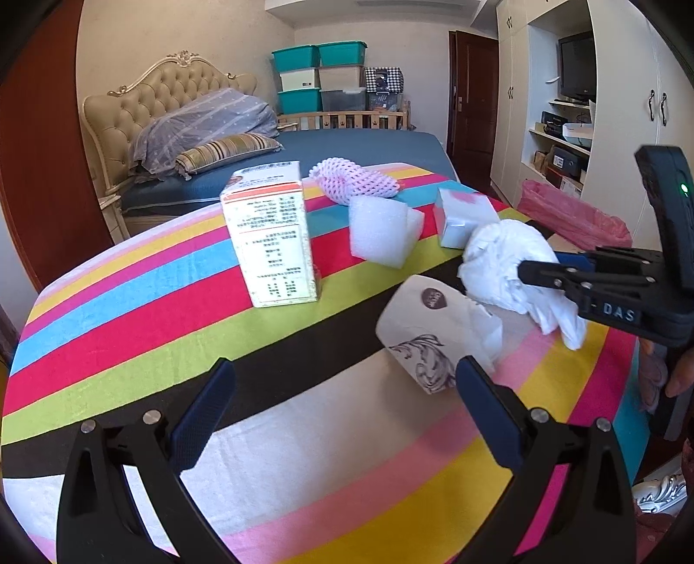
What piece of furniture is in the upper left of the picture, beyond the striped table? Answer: A bed with a tufted headboard
i need the depth for the upright printed carton @ (x=270, y=235)
Report lengths in m. Number only. Answer: 0.163
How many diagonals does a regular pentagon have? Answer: A regular pentagon has five diagonals.
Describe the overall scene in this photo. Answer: A table covered with a colourful striped cloth stands in a bedroom, holding a few items such as a printed box, a white foam block, a pink foam net and crumpled white material. Black gripper jaws frame the bottom of the view, and another black gripper reaches in from the right. Behind the table are a bed, stacked storage bins and white cabinets.
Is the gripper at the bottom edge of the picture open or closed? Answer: The gripper is open.
Tell me if the spot at pixel (x=182, y=118) is beyond 0.6 m from the camera. Answer: yes
What is the distance between the camera and the spot at pixel (x=181, y=356)? Report lengths in m. Number only. Answer: 0.168
How far away from the viewer does the spot at pixel (x=348, y=75) sit? Report lengths in m. Number only. Answer: 2.524
